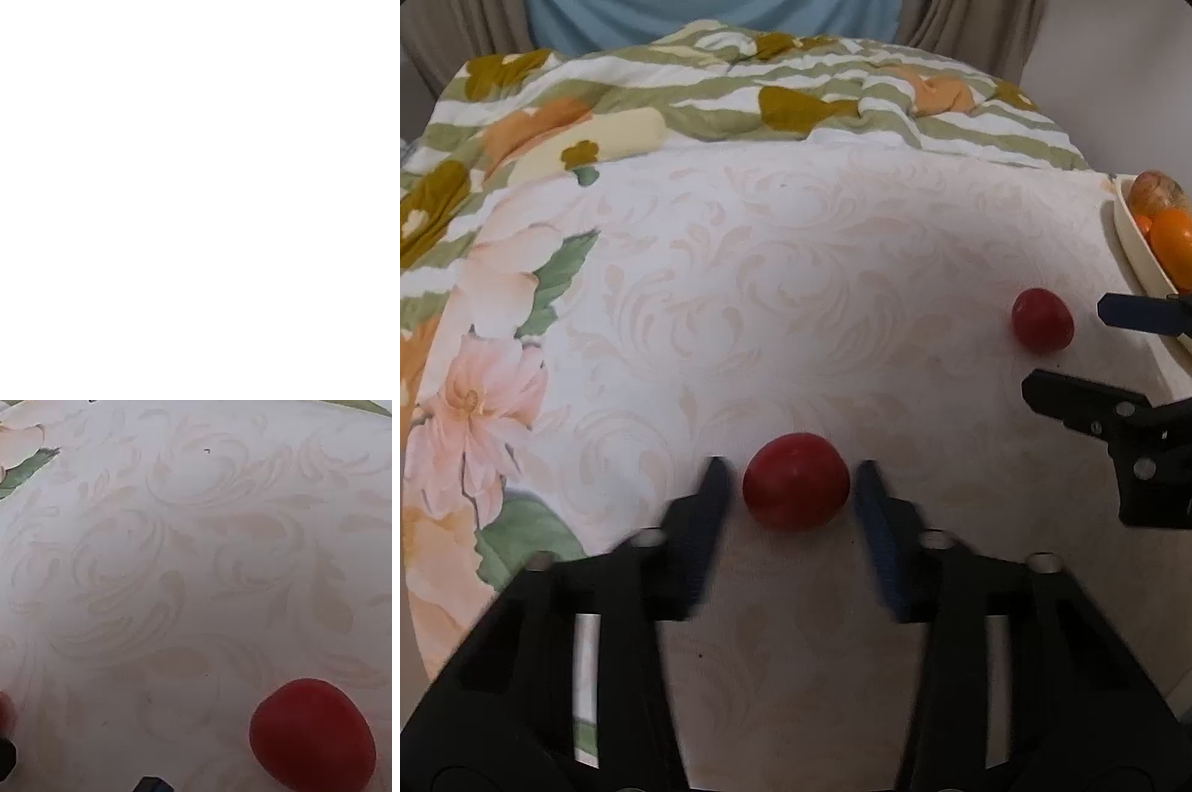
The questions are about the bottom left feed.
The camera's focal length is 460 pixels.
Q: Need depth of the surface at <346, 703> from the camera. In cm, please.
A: about 11.1cm
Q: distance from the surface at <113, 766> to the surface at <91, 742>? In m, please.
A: about 0.013m
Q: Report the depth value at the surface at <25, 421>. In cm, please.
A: about 31.5cm
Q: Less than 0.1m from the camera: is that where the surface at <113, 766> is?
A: no
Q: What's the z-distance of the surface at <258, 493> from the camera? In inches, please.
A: about 7.5in
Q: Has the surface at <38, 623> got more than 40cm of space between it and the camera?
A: no
